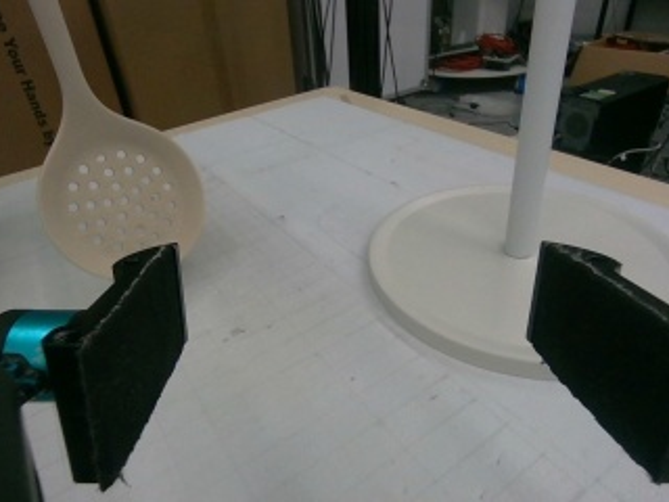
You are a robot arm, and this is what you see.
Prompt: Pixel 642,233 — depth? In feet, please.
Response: about 1.1 feet

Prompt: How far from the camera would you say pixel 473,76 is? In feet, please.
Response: about 9.1 feet

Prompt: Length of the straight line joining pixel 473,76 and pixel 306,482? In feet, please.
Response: about 9.6 feet

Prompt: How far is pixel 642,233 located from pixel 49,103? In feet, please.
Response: about 6.4 feet

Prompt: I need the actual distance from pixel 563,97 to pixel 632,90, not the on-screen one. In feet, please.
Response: about 0.7 feet

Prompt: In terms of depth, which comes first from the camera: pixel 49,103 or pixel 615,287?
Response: pixel 615,287

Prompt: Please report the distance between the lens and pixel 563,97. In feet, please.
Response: about 5.2 feet

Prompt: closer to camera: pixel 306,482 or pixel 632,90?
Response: pixel 306,482

